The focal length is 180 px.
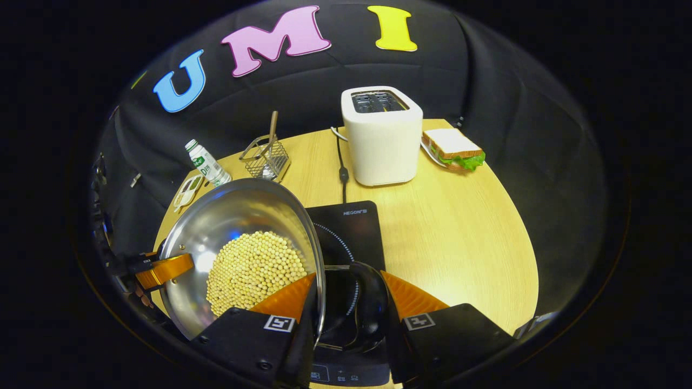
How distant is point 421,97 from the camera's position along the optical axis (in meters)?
0.56

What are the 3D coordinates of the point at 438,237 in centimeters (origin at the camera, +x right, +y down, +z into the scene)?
(14.4, 7.1, 24.2)

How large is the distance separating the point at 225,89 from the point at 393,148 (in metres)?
0.72

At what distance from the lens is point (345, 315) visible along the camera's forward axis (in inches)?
5.77

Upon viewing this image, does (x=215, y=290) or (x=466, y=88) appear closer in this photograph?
(x=215, y=290)

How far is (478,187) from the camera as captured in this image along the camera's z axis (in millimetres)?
281

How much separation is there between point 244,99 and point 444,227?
2.636 feet

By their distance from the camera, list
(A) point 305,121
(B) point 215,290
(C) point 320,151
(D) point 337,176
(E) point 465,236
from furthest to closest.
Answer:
1. (A) point 305,121
2. (C) point 320,151
3. (D) point 337,176
4. (E) point 465,236
5. (B) point 215,290

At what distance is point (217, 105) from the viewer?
473mm

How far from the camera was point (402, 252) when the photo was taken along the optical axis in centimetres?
24.2

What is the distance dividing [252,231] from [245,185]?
0.262ft

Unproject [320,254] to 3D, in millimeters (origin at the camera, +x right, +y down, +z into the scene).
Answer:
(-19, 46, 118)

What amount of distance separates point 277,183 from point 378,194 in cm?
20.4

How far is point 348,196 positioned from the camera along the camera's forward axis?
0.34 meters

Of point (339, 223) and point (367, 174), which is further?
point (367, 174)

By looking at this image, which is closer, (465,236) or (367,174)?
(465,236)

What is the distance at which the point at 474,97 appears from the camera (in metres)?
0.49

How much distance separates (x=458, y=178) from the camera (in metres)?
0.31

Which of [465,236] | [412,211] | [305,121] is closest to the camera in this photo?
[465,236]

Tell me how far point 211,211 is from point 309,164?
0.948ft

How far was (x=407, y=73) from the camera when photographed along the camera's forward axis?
47.1 centimetres

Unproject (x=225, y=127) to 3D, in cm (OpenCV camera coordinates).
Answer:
(-54.4, -35.9, 57.1)

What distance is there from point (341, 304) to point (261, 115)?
0.75m
